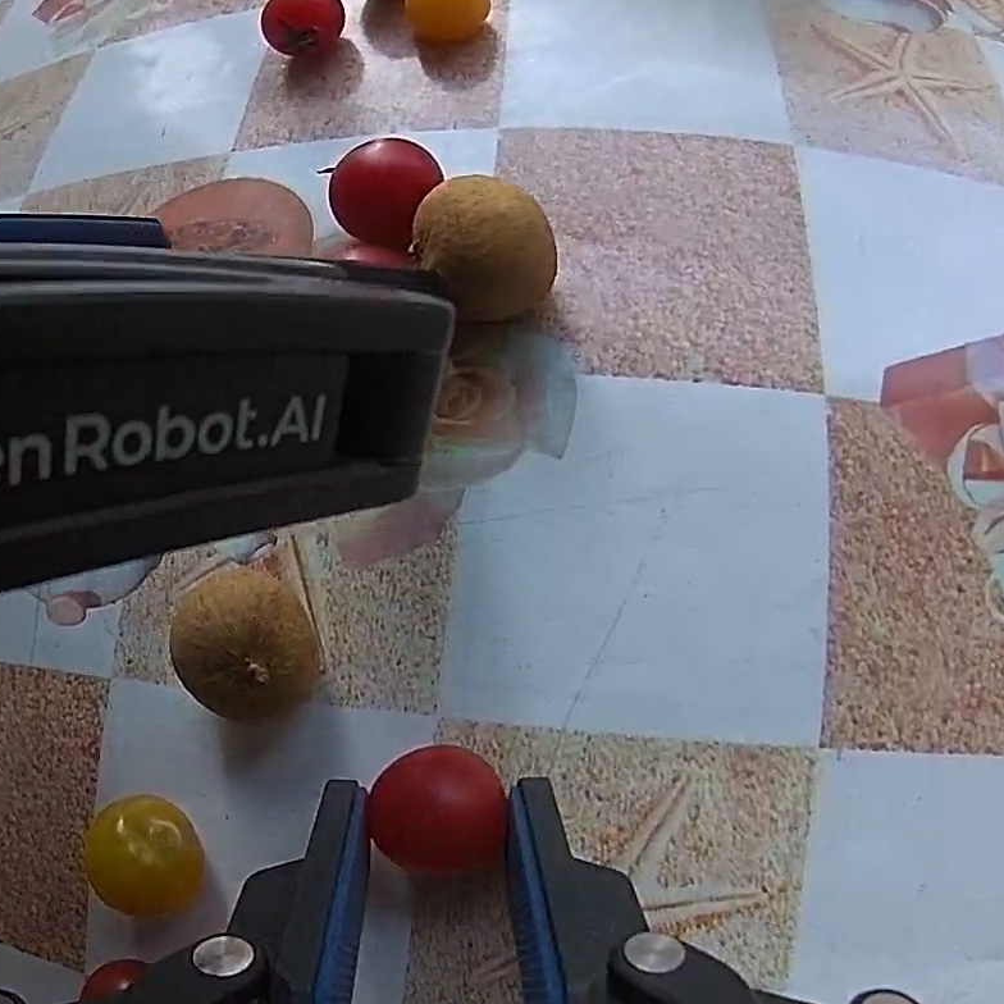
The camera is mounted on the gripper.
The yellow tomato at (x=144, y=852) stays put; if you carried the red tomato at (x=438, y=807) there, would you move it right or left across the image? Left.
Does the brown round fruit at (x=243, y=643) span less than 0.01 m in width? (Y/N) N.
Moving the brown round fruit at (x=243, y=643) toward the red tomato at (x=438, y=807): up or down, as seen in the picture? Down.
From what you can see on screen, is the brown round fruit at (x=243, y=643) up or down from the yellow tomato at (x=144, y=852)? Up.
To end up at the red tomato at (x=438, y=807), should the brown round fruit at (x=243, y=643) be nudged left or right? Right.
